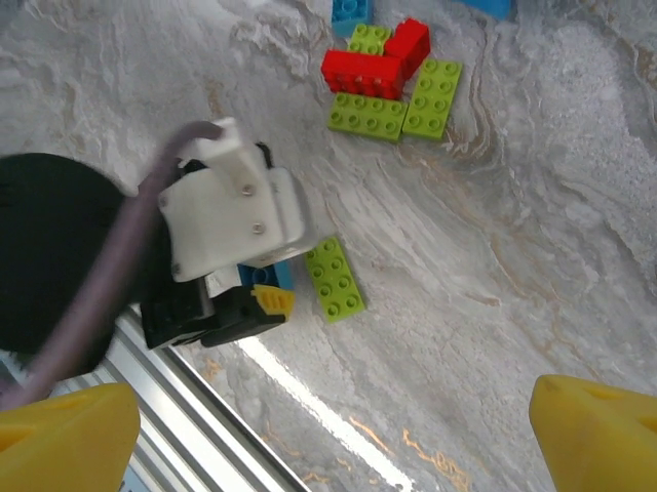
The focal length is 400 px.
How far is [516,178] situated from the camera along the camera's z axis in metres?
0.299

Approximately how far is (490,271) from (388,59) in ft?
0.589

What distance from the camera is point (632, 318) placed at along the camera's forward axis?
0.264m

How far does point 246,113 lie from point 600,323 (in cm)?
33.5

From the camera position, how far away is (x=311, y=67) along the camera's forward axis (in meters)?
0.366

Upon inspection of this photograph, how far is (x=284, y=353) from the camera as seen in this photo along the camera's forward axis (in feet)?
1.080

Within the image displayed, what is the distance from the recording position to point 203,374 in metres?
0.346

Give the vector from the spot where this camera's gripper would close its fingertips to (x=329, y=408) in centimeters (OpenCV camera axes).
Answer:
(-0.2, 9.1, 21.8)

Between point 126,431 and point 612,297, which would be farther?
point 612,297

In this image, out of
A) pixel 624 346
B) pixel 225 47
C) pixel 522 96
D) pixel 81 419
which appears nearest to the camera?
pixel 81 419

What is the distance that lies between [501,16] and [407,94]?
0.087 m

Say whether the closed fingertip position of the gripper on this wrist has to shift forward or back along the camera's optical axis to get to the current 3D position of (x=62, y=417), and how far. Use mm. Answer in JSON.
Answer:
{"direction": "back", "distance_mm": 20}

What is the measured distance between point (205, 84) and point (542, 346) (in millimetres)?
376

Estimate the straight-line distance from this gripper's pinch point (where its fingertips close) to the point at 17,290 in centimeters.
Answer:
9.4

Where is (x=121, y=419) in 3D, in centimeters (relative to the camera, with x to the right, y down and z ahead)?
(-4.6, 3.8, 8.8)

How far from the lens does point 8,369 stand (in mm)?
414

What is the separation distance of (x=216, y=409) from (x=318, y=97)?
287mm

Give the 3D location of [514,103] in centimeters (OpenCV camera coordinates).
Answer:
(14.3, -11.1, 30.9)

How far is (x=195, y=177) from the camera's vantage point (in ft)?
0.651

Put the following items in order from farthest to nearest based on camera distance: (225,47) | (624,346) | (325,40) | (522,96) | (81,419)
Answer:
(225,47) → (325,40) → (522,96) → (624,346) → (81,419)

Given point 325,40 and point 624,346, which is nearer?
point 624,346

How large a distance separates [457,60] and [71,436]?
1.152ft

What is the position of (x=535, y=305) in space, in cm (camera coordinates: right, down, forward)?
(14.5, 4.2, 28.2)

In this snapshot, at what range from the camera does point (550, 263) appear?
28.4 centimetres

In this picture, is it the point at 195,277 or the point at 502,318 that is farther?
the point at 502,318

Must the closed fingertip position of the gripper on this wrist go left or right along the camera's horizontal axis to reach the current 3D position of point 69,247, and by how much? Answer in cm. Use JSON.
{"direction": "left", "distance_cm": 8.2}

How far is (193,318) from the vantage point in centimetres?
21.5
